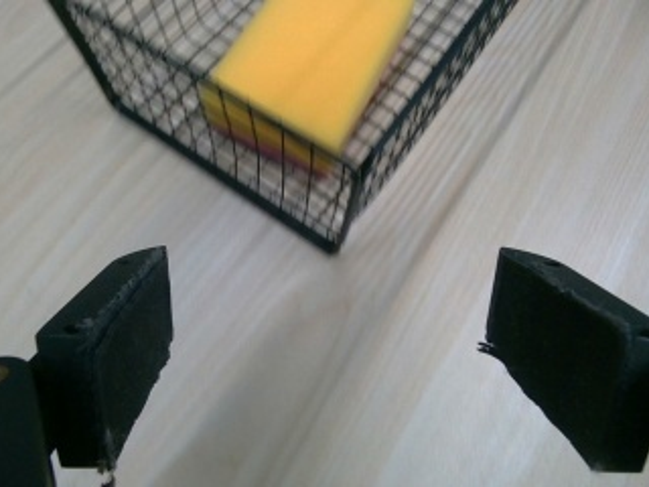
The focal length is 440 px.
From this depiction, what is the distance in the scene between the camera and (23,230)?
0.205 metres

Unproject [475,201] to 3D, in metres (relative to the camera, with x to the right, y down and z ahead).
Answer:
(0.074, -0.021, 0.224)

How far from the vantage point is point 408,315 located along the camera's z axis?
202 mm

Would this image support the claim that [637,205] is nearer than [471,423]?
No

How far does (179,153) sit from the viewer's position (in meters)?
0.224

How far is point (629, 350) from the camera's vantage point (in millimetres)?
67

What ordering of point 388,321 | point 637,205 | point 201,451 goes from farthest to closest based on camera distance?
point 637,205
point 388,321
point 201,451

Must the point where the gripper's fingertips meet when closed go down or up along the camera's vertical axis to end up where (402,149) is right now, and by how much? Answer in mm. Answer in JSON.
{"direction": "up", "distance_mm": 56}

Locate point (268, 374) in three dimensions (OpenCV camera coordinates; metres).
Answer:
(-0.024, 0.057, 0.189)

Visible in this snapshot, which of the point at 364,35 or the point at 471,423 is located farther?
the point at 364,35

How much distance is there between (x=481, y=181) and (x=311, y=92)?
0.097 meters

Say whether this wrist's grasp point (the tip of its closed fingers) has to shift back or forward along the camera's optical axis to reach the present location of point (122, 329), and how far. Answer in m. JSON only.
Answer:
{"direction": "back", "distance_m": 0.043}

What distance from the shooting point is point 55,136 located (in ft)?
0.734

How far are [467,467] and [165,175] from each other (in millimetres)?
191

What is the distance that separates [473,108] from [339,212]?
97 millimetres

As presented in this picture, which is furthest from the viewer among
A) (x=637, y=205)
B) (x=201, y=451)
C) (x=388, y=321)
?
(x=637, y=205)

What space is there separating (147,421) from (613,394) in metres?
0.169

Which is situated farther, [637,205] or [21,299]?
[637,205]

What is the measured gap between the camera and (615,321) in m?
0.070

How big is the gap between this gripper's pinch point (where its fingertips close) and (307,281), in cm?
9.2

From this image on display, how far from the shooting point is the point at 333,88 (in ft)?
0.659

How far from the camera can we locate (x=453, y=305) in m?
0.205

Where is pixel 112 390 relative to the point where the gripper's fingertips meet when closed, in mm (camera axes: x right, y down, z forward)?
(-35, 16, -47)

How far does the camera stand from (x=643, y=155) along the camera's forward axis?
24.0 cm

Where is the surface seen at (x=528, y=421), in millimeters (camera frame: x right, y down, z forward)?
(85, 74, 190)

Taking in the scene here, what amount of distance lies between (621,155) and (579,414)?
0.692 feet

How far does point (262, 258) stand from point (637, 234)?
0.596 ft
